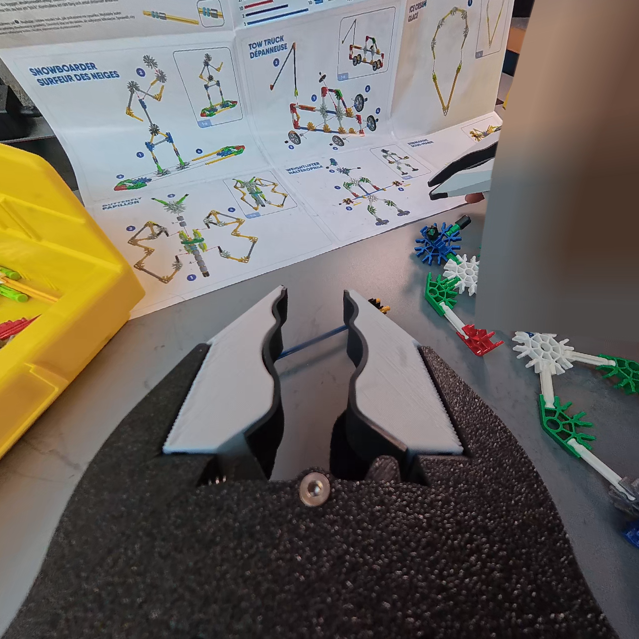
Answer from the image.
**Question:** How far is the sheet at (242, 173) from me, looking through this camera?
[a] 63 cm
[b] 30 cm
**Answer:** b

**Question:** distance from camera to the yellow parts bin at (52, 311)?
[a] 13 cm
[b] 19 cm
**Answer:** a

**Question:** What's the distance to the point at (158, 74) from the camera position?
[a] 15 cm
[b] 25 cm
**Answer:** b

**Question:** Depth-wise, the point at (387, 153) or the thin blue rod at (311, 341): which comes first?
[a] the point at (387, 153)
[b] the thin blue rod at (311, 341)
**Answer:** b

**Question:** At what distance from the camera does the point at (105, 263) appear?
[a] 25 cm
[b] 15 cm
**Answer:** b

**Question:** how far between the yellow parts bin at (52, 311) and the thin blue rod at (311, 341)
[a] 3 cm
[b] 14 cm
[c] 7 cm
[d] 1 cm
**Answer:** b

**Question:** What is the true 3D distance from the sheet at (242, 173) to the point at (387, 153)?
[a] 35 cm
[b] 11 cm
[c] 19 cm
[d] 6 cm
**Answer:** c

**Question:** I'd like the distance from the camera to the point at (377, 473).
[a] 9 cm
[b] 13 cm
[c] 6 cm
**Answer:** c

